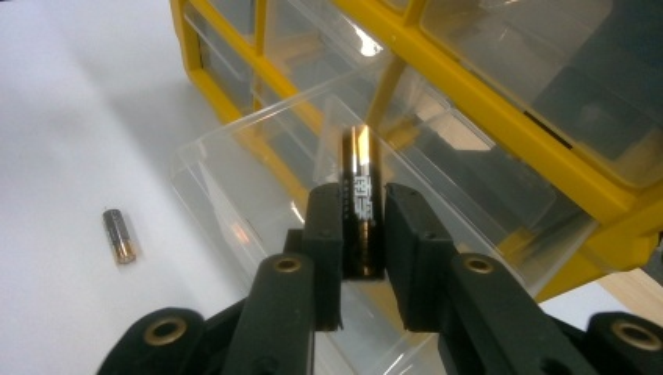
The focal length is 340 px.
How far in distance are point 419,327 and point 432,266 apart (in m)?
0.016

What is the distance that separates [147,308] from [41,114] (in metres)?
0.239

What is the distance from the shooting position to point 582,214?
0.478ft

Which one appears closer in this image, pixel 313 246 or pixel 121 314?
pixel 313 246

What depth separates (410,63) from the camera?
164 millimetres

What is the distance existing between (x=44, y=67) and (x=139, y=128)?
0.454 ft

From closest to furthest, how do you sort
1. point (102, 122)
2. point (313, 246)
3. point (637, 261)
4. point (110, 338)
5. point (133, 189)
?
point (313, 246) < point (637, 261) < point (110, 338) < point (133, 189) < point (102, 122)

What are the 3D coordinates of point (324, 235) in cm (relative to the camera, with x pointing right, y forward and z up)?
(-0.1, 7.6, -1.1)

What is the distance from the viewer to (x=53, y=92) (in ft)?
1.181

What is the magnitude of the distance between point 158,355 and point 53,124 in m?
0.393

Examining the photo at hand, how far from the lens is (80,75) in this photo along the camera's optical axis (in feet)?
1.246

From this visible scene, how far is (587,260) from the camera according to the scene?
135mm

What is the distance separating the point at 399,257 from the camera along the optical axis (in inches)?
3.32

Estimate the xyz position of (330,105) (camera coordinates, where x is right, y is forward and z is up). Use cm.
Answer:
(0.0, 16.1, 3.9)

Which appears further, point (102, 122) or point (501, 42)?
point (102, 122)

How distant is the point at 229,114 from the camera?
14.38 inches

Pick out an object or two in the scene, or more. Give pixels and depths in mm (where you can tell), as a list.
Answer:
- pulled-out clear drawer [258, 157]
- battery [360, 194]: 100 mm

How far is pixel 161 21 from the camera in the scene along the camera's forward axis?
464 mm
